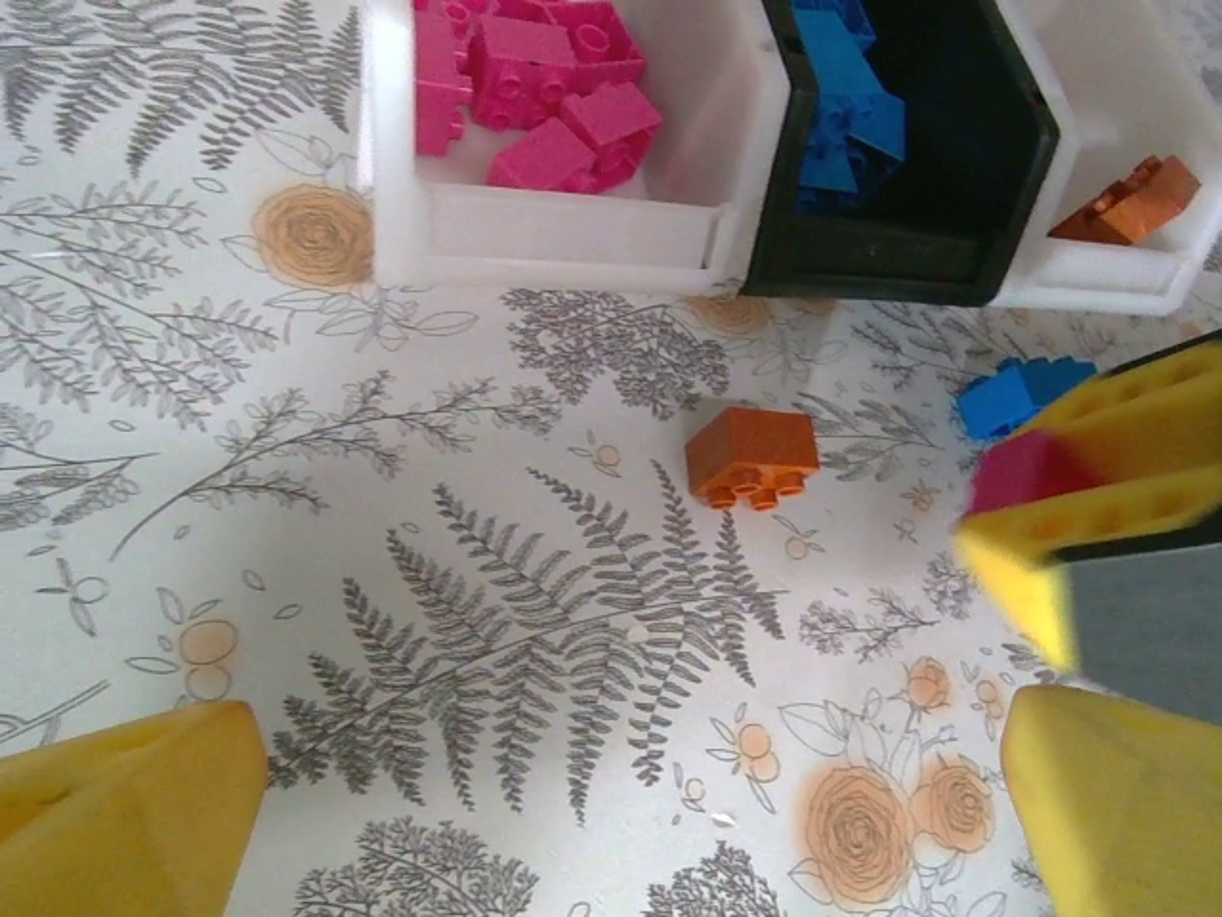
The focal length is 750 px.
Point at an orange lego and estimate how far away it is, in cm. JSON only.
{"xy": [753, 459], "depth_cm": 22.7}
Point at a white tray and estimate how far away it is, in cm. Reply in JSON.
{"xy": [554, 230], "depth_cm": 22.2}
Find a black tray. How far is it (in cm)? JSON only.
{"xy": [898, 249], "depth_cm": 27.4}
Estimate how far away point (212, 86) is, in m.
0.245
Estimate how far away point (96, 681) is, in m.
0.174
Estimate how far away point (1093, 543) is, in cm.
15.5
